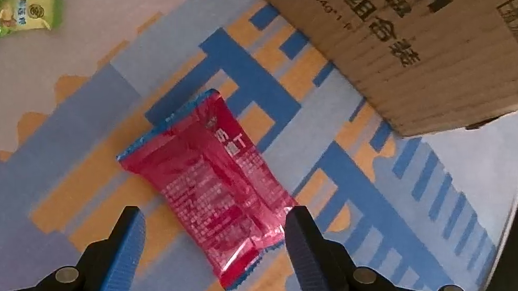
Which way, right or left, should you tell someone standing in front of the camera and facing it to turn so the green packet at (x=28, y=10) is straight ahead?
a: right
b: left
a
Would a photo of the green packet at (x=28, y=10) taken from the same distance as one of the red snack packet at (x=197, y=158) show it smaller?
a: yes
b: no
a
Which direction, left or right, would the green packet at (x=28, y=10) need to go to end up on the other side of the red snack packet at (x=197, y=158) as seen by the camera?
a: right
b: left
a
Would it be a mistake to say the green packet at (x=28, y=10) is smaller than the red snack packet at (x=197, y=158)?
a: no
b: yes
a
